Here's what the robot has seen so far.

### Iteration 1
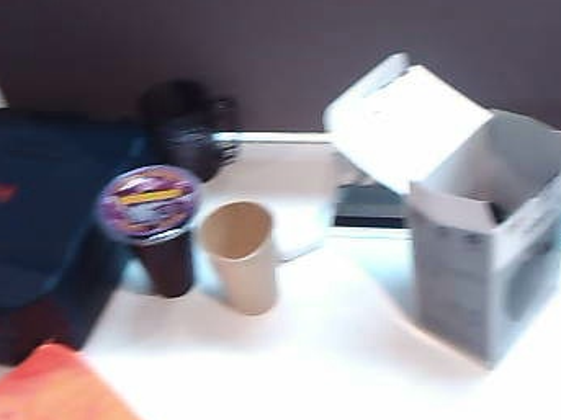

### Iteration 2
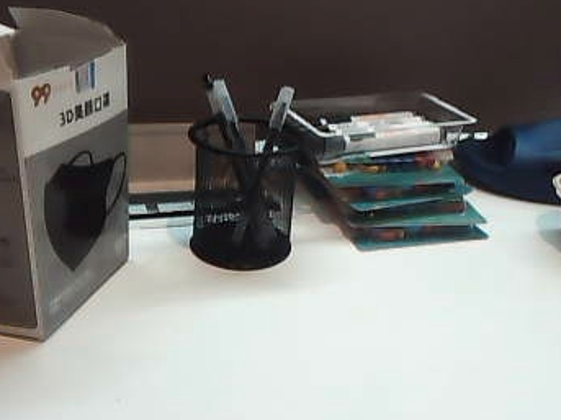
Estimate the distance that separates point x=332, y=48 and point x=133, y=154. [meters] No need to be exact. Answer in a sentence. Measured point to point, point x=332, y=48 and point x=133, y=154 are 0.23 m apart.
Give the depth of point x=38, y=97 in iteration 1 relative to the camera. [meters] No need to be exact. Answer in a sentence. The range from the camera to point x=38, y=97 in iteration 1 is 0.93 m.
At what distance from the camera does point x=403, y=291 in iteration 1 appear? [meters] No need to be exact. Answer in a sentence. The z-distance from the camera to point x=403, y=291 in iteration 1 is 0.72 m.
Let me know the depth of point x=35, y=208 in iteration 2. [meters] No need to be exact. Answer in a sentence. The camera sees point x=35, y=208 in iteration 2 at a depth of 0.45 m.
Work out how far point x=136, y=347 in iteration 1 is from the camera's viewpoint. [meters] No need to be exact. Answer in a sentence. The distance between the lens and point x=136, y=347 in iteration 1 is 0.72 m.
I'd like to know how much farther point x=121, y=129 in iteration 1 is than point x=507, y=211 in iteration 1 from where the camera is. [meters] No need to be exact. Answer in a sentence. Subtracting the depth of point x=507, y=211 in iteration 1 from that of point x=121, y=129 in iteration 1 gives 0.16 m.
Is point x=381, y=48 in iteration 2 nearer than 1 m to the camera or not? yes
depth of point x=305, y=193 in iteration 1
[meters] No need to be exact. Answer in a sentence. The z-distance from the camera to point x=305, y=193 in iteration 1 is 0.84 m.
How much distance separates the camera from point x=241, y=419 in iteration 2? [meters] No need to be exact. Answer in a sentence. From where the picture was taken, point x=241, y=419 in iteration 2 is about 0.43 m away.
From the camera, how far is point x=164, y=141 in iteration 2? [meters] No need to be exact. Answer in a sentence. Point x=164, y=141 in iteration 2 appears at a camera distance of 0.74 m.
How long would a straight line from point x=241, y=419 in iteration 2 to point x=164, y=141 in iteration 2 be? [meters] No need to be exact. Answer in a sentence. Measured in 3D, the distance from point x=241, y=419 in iteration 2 to point x=164, y=141 in iteration 2 is 0.38 m.
